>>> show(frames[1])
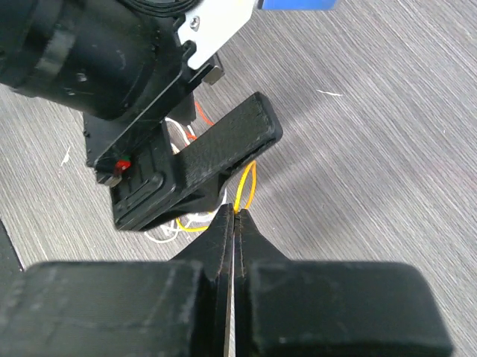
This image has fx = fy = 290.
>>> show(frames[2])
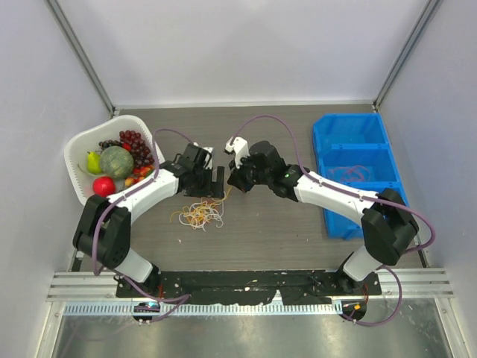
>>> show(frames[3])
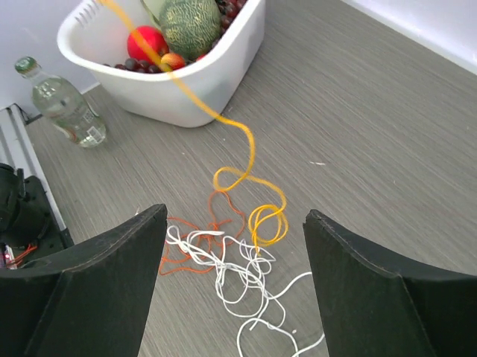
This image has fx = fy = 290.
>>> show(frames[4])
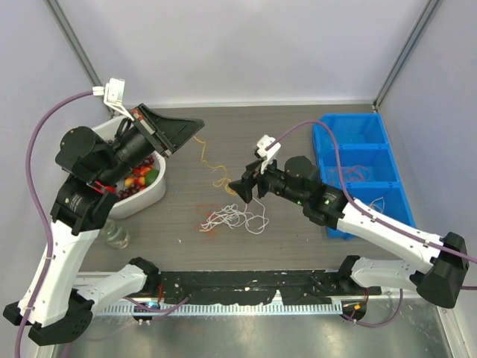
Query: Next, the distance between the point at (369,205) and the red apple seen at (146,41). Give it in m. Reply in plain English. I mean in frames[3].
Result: They're about 0.478 meters apart.
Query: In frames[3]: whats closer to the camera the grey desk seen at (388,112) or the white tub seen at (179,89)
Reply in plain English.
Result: I'd say the white tub.
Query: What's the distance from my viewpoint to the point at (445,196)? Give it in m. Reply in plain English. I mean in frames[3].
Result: The depth is 0.405 meters.
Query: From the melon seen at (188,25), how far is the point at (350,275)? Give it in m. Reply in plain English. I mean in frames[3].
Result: Close to 0.516 meters.
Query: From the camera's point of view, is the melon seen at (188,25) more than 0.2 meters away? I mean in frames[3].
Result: yes
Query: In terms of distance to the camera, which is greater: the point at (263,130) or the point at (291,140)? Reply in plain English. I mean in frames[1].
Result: The farther one is the point at (291,140).
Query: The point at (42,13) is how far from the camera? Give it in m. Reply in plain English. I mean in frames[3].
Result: Its depth is about 0.527 meters.
